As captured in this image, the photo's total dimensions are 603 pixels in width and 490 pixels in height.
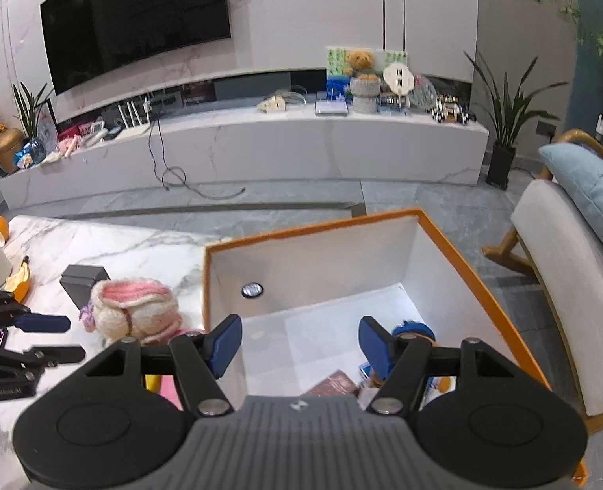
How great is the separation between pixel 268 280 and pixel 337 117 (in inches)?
42.63

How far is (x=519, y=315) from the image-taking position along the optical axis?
28.53 inches

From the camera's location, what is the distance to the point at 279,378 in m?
0.269

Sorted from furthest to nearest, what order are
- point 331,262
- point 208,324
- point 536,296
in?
point 536,296, point 331,262, point 208,324

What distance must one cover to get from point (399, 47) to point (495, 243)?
0.984 meters

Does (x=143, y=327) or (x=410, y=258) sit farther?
(x=410, y=258)

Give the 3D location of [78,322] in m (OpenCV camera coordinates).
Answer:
(-0.317, 0.109, 0.321)

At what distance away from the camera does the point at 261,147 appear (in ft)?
4.153

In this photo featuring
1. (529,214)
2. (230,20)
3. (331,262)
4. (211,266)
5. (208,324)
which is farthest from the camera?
(230,20)

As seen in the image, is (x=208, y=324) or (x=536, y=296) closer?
(x=208, y=324)

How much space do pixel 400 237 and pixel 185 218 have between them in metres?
1.084

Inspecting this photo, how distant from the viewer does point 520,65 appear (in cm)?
102.3

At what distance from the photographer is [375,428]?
47 mm

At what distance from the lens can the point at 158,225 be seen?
1175 millimetres

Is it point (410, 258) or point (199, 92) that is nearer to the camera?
point (410, 258)

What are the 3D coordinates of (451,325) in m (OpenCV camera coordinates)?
(0.143, 0.076, 0.249)

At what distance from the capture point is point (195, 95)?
53.72 inches

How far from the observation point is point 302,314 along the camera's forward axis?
0.323 meters

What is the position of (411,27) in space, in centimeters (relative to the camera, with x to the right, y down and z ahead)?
(51.3, -102.2, 103.6)

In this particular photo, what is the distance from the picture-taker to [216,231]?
111.3 centimetres

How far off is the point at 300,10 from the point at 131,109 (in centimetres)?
103.4

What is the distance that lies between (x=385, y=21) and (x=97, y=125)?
170.1 centimetres

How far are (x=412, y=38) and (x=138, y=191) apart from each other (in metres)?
1.614
